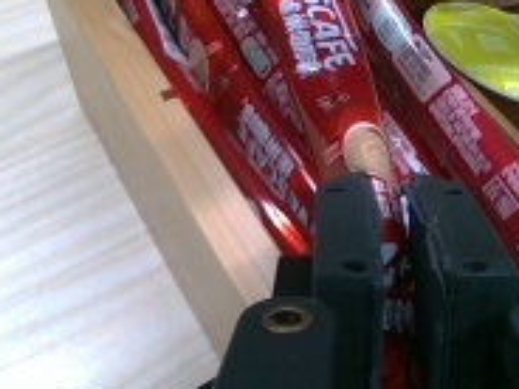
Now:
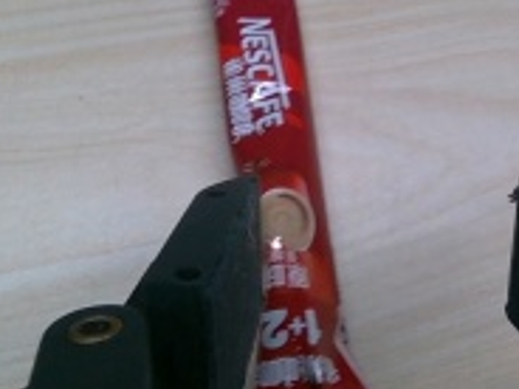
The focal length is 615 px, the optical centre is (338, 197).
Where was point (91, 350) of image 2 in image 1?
on the gripper
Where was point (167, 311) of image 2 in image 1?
on the gripper
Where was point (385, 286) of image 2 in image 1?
out of view
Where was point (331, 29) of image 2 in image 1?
out of view
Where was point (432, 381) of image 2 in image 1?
out of view
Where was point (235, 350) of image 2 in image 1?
on the gripper
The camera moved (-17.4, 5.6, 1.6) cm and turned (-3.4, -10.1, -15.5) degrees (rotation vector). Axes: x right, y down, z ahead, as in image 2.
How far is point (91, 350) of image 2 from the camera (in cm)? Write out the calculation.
In image 1: it moves with the camera, so can't triangulate
Depth ≈ 6.5 cm
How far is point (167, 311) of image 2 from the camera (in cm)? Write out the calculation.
In image 1: it moves with the camera, so can't triangulate
Depth ≈ 7.4 cm
